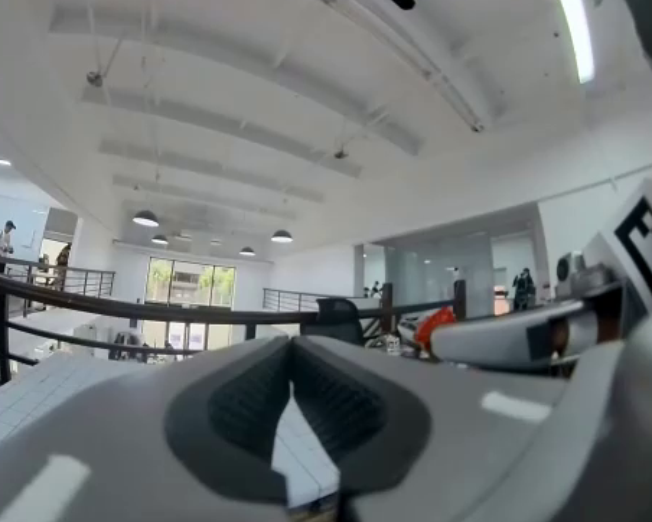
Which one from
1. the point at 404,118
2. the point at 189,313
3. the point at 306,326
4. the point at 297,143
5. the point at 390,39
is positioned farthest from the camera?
the point at 297,143

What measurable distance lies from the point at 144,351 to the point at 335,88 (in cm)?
328.3

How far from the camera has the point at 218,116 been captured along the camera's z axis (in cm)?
271.6

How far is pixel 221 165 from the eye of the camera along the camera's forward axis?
4074 millimetres

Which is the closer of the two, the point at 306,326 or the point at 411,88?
the point at 306,326

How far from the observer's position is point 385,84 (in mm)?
2267

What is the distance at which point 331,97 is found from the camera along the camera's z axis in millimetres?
2394

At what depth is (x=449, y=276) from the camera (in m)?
4.792

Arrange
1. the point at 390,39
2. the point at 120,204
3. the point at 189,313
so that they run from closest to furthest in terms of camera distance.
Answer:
1. the point at 189,313
2. the point at 390,39
3. the point at 120,204

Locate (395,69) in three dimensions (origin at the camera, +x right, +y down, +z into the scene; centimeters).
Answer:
(94.9, -222.3, 202.4)

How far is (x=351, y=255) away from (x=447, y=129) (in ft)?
10.504

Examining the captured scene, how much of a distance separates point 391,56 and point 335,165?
2464mm

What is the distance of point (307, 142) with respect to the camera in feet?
11.873

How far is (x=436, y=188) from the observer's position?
3.840 m

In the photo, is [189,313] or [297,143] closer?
[189,313]

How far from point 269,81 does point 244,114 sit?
1061mm

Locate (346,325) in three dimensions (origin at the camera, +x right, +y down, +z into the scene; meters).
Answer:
(0.136, 0.406, 1.390)

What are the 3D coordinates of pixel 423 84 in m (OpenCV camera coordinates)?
(1.362, -2.187, 2.216)

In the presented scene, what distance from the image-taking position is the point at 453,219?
3649 millimetres

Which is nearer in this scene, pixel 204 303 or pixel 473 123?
pixel 473 123

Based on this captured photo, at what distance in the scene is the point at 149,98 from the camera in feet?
6.482

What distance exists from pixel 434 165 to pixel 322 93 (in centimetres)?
264.6

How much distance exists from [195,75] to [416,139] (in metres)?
3.612
